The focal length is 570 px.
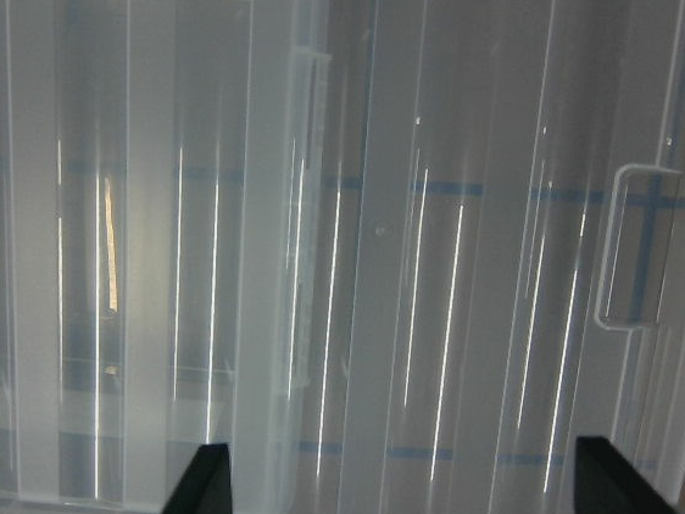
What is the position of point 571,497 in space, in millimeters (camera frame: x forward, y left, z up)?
(514, -208, -220)

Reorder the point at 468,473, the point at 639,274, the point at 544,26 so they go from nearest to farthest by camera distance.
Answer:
the point at 544,26, the point at 639,274, the point at 468,473

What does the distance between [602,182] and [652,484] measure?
11.09 inches

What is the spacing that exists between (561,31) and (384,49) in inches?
5.54

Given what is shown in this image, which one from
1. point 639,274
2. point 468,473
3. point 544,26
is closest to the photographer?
point 544,26

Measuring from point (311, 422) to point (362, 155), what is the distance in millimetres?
237

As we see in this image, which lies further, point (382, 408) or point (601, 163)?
point (382, 408)

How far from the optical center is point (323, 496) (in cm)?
51.8

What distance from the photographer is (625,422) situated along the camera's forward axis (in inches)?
19.69

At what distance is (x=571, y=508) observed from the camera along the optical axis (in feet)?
1.694

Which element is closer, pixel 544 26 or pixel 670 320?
pixel 544 26

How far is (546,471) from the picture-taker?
1.674 ft

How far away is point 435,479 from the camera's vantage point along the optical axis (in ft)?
1.683

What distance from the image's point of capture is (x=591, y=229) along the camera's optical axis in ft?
1.541

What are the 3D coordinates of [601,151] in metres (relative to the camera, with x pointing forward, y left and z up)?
(0.458, -0.212, 0.086)

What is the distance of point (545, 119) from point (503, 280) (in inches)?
5.38

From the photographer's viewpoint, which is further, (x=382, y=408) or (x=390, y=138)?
(x=382, y=408)

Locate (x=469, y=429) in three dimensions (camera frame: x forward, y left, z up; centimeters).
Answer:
(50.4, -11.3, -15.3)

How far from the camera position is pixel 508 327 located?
0.486 metres

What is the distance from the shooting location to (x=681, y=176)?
46.0cm

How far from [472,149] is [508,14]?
0.108 metres

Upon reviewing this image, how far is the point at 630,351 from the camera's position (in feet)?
1.602
